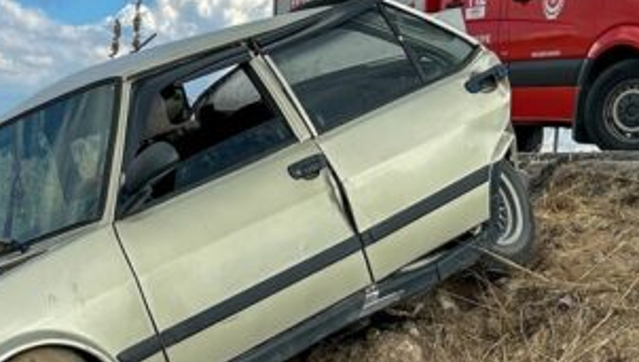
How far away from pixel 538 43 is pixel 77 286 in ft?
17.1

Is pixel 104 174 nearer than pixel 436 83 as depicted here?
Yes

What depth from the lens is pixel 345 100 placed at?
17.8 ft

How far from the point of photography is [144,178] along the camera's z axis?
4578 mm

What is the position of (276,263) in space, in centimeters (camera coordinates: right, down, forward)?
(-17, 32, 484)

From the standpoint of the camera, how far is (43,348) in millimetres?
4199

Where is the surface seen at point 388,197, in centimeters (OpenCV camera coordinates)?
(29, 7, 526)

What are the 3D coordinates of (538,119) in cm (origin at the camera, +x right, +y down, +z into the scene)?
(152, -43, 882)

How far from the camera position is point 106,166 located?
186 inches

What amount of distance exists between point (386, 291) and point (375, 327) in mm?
363

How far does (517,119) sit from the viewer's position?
904 centimetres

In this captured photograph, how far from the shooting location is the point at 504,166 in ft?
19.9

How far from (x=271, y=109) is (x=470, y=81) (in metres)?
1.14

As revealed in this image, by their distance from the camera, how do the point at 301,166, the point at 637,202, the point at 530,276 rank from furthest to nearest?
the point at 637,202
the point at 530,276
the point at 301,166

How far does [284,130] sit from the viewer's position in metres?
5.15

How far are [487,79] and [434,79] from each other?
0.33 m

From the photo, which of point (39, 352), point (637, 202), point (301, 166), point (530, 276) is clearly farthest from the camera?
point (637, 202)

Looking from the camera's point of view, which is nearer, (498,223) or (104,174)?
(104,174)

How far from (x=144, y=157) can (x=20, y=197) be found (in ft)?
2.32

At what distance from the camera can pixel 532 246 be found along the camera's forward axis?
6.13m

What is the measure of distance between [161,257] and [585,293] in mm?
2204

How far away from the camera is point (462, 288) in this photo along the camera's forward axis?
19.6 ft

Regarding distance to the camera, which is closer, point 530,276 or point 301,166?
point 301,166
